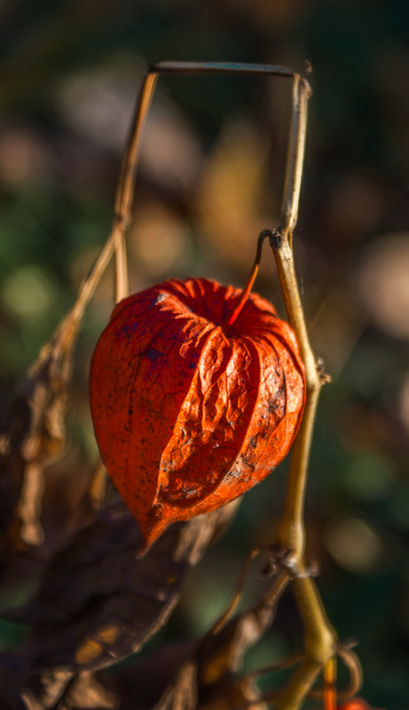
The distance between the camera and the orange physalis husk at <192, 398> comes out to 7.4 inches.
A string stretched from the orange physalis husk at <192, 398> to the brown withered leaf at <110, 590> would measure 2.5 inches.
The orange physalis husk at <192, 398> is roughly 1.5 inches across.
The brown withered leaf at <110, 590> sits 9.1 inches from the camera.
